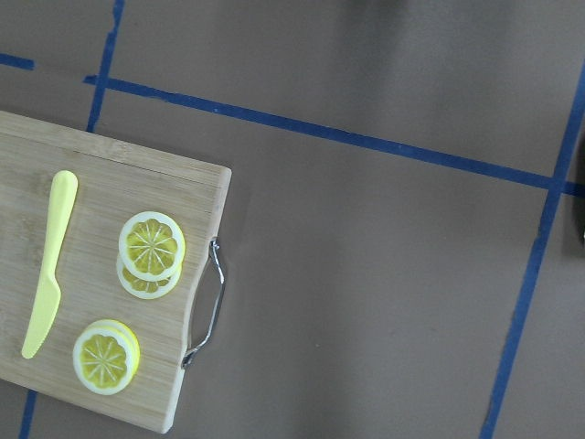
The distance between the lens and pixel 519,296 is 344 millimetres.
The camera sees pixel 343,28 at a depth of 358 millimetres.
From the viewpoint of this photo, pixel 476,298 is 349 millimetres away.
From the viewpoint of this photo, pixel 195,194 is 363 millimetres away.
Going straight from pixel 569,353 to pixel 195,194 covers 334 millimetres.
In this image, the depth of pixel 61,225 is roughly 373 millimetres.
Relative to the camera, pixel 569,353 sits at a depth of 339 millimetres.
